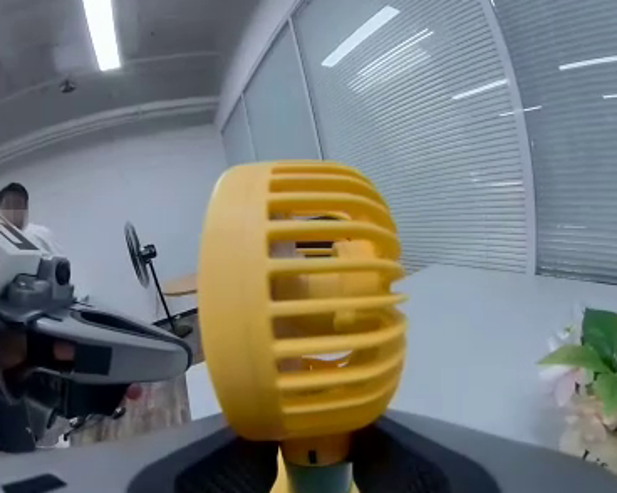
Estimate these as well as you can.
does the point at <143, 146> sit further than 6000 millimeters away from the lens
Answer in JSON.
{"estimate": false}
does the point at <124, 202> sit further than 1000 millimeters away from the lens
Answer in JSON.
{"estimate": true}
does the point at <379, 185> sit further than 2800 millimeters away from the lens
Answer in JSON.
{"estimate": false}
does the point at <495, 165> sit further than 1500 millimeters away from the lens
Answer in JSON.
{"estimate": false}
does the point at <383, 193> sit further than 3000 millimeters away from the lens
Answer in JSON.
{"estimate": false}
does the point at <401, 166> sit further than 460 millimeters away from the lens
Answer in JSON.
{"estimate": true}
